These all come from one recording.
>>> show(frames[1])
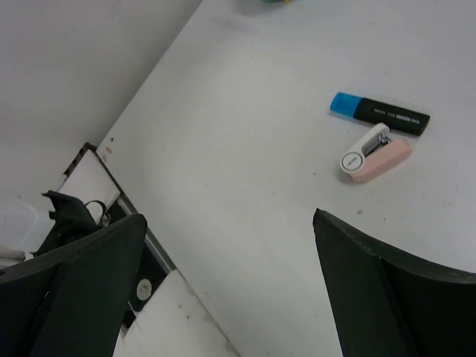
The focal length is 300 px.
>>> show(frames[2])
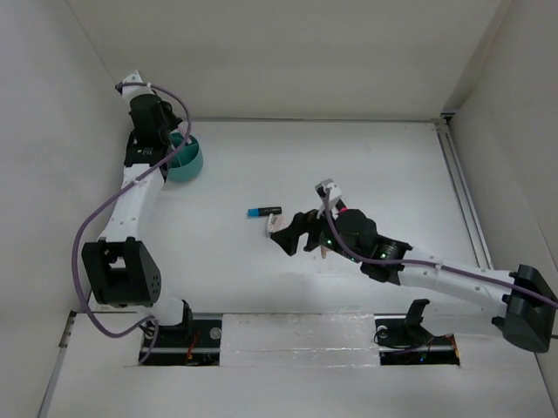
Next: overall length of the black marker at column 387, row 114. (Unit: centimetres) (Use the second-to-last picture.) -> About 10.5 cm.
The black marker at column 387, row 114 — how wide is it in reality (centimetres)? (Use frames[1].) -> About 2.4 cm.
